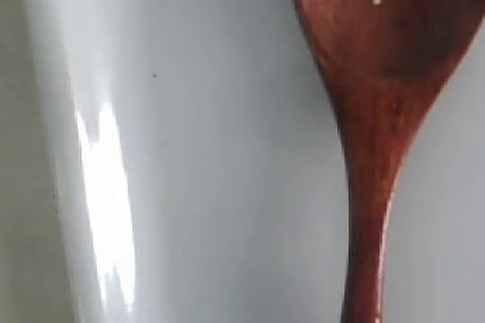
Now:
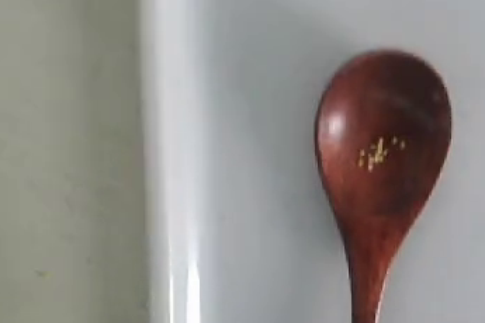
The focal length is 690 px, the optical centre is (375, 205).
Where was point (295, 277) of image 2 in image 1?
[266, 162]
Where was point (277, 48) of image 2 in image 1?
out of view
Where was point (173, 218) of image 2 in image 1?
[77, 75]
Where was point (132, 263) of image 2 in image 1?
[31, 139]
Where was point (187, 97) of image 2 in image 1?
out of view
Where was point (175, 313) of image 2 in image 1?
[97, 211]
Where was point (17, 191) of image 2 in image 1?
out of view
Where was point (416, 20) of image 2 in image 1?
out of view
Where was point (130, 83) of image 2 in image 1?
out of view
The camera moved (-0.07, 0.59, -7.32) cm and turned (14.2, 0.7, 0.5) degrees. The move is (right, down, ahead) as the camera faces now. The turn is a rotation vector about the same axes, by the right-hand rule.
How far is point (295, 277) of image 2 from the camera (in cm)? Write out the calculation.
Match in image 1: (266, 162)
Lens distortion: small
With the camera's turn undone = (266, 162) rotated by (-14.2, -0.7, -0.5) degrees = (256, 336)
Shift in y = 336 - 277 = 59 px
Pixels from centre = 336 - 205 = 131 px
Depth = (focal length * move down - pixels from centre * move ahead) / shift = (690 * 0.59 - 131 * (-7.32)) / 59 = (407.1 - (-958.92)) / 59 = 1366.02 / 59 = 23.2 cm
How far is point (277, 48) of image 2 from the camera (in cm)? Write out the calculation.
Match in image 1: out of view, so can't triangulate
Estimated depth: about 22.0 cm
